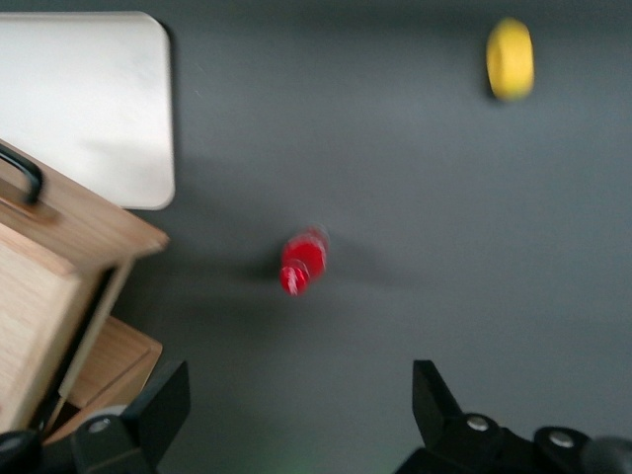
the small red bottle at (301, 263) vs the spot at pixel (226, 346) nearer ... The small red bottle at (301, 263)
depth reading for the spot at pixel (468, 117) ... 51.5 cm
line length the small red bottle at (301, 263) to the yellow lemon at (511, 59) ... 34.5 cm
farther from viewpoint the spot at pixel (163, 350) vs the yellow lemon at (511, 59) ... The spot at pixel (163, 350)
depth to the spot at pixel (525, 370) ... 58.0 cm
